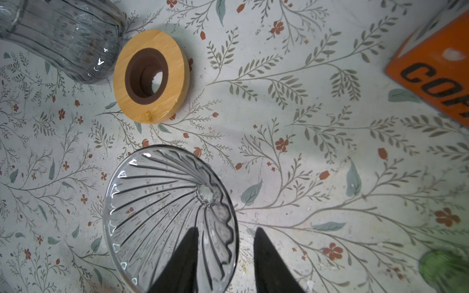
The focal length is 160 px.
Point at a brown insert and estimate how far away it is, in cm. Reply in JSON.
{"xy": [147, 63], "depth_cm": 19.7}
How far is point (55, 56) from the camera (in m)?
0.19
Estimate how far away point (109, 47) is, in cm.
20.4
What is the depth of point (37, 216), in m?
0.29
